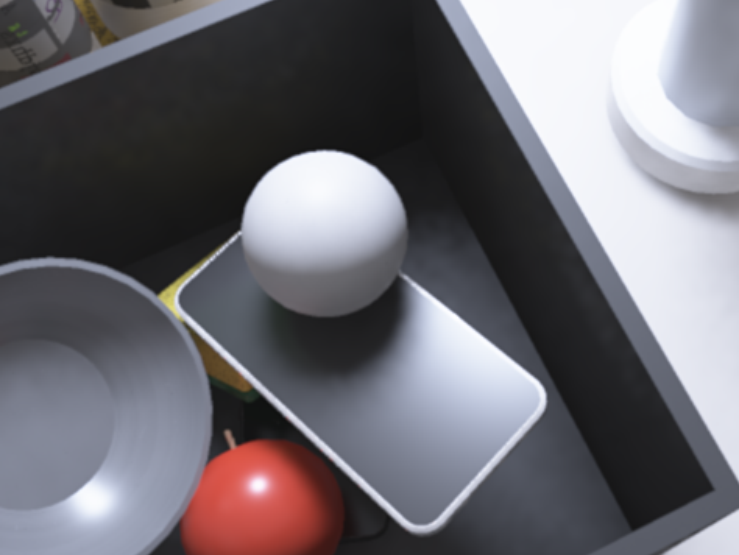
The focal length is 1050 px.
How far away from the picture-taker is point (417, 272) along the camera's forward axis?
0.55 metres

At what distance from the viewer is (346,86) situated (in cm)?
50.1

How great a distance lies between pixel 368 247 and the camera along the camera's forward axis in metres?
0.40

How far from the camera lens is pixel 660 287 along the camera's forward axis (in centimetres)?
54.1

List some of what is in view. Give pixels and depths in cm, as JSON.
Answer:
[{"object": "phone", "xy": [374, 385], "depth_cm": 43.0}, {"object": "bowl", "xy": [41, 427], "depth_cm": 45.3}, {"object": "ball", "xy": [325, 234], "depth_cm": 39.5}]

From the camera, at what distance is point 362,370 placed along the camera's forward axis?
434mm

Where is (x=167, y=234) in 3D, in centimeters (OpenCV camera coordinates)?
(-10.5, -2.3, 55.7)

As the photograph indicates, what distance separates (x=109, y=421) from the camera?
1.541ft

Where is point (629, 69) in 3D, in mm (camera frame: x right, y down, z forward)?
(138, -111, 548)

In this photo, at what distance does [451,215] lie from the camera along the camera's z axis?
562 millimetres

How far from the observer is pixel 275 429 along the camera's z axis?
1.714 feet
